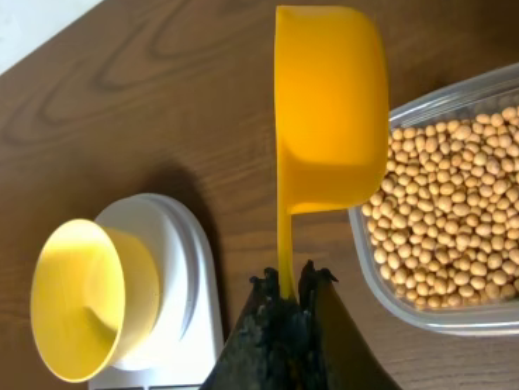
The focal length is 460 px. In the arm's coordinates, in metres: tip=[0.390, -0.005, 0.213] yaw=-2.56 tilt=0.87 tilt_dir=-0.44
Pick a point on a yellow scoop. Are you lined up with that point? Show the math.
Yellow scoop: at (332, 109)
Going straight down, the gripper lands at: (446, 299)
Offset right in the image: about 0.012 m (measured in the arm's xy plane; from this camera angle, the point appears left of the landing spot)
Offset up in the image: about 0.044 m
Image right, in the arm's axes = (cos(yaw), sin(yaw)) = (cos(-2.56), sin(-2.56)) = (-0.836, -0.549)
Image up, in the arm's axes = (-sin(yaw), cos(yaw)) = (0.549, -0.836)
Move = offset right * image right + offset up * image up = 0.012 * (-0.836, -0.549) + 0.044 * (0.549, -0.836) = (0.014, -0.043) m
Goal = tip + move = (0.390, -0.005) + (0.014, -0.043) = (0.404, -0.048) m
Length of the move = sqrt(0.014^2 + (-0.043)^2) = 0.045 m
Lined up (within 0.02 m)? 0.045 >= 0.02, so no
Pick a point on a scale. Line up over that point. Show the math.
Scale: at (154, 379)
Going straight down, the gripper lands at: (446, 299)
Offset right in the image: about -0.246 m
Offset up in the image: about -0.070 m
Image right, in the arm's axes = (cos(yaw), sin(yaw)) = (cos(-2.56), sin(-2.56)) = (-0.836, -0.549)
Image up, in the arm's axes = (-sin(yaw), cos(yaw)) = (0.549, -0.836)
Move = offset right * image right + offset up * image up = -0.246 * (-0.836, -0.549) + (-0.070) * (0.549, -0.836) = (0.167, 0.194) m
Goal = tip + move = (0.390, -0.005) + (0.167, 0.194) = (0.557, 0.189) m
Length of the move = sqrt(0.167^2 + 0.194^2) = 0.256 m
Lined up before moving (within 0.02 m)? 0.256 >= 0.02, so no
